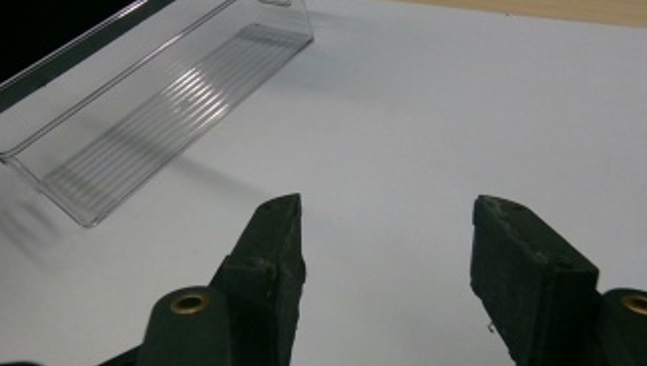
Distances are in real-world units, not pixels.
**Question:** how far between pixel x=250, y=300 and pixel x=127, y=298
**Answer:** 21.7 centimeters

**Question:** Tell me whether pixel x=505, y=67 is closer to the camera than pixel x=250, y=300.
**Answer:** Nope

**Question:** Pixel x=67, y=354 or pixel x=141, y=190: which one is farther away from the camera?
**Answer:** Pixel x=141, y=190

